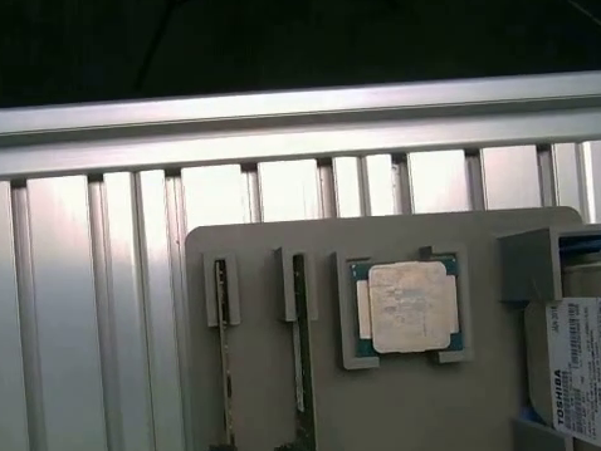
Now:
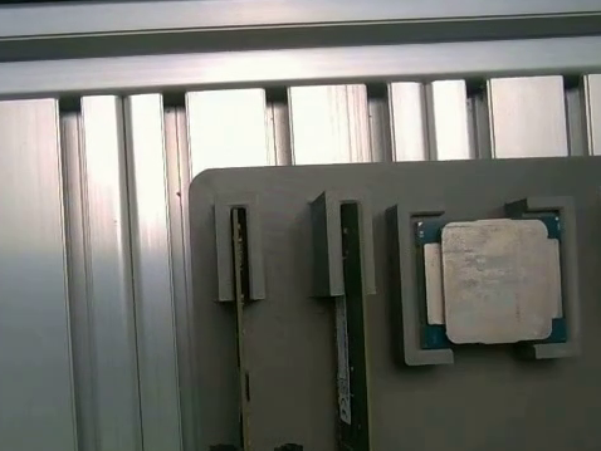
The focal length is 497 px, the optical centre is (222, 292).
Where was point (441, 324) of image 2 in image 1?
[370, 339]
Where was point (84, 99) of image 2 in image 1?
[106, 175]
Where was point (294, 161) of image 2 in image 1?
[263, 215]
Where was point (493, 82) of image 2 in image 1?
[411, 155]
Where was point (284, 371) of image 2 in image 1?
[257, 374]
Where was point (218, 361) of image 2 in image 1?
[208, 367]
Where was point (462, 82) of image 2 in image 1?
[388, 155]
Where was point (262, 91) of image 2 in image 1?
[238, 165]
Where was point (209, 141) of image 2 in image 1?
[199, 201]
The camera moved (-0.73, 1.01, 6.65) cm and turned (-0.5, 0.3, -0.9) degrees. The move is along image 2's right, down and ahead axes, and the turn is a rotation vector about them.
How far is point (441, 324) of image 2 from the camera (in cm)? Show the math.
In image 1: (370, 339)
Lens distortion: small
With the camera's turn undone = (370, 339) rotated by (0.5, -0.3, 0.9) degrees = (366, 337)
Shift in x = 366 - 441 = -75 px
Pixels from centre = 366 - 222 = 144 px
Depth = (focal length * move right - pixels from centre * move ahead) / shift = (497 * (-0.73) - 144 * 6.65) / (-75) = (-362.81 - 957.6) / (-75) = -1320.41 / (-75) = 17.6 cm
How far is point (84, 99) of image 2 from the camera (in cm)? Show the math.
In image 1: (106, 175)
Lens distortion: small
With the camera's turn undone = (106, 175) rotated by (0.5, -0.3, 0.9) degrees = (105, 168)
Shift in y = 168 - 99 = 69 px
Pixels from centre = 168 - 292 = -124 px
Depth = (focal length * move down - pixels from centre * move ahead) / shift = (497 * 1.01 - (-124) * 6.65) / 69 = (501.97 - (-824.6)) / 69 = 1326.57 / 69 = 19.2 cm
